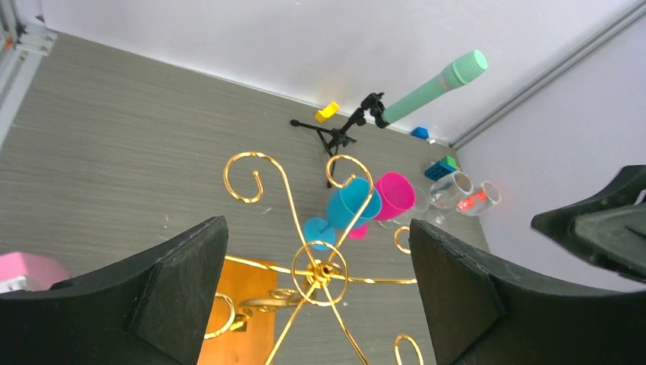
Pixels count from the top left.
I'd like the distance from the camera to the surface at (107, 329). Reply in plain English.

The depth of the surface at (107, 329) is 2.6 in.

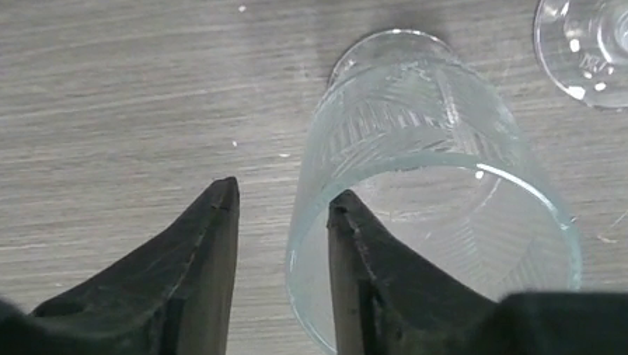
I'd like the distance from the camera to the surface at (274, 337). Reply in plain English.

The depth of the surface at (274, 337) is 12.1 in.

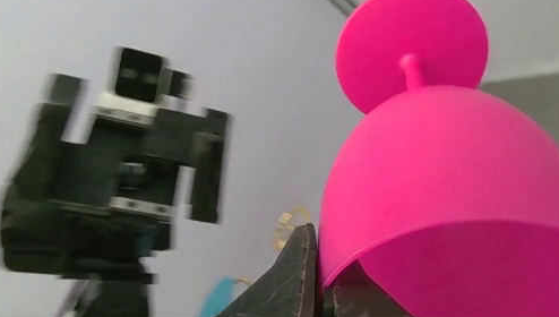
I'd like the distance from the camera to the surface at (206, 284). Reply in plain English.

The depth of the surface at (206, 284) is 33.9 in.

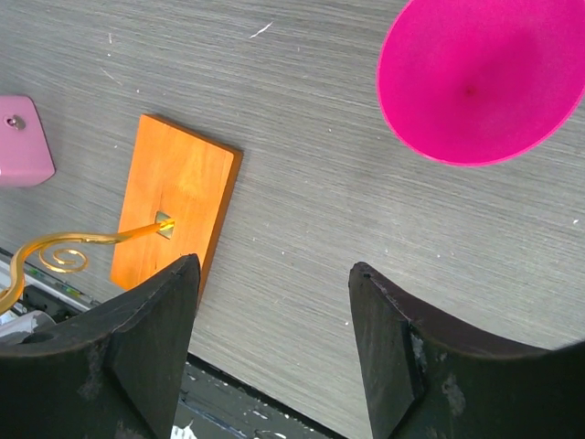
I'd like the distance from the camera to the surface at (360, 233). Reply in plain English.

The depth of the surface at (360, 233) is 14.7 in.

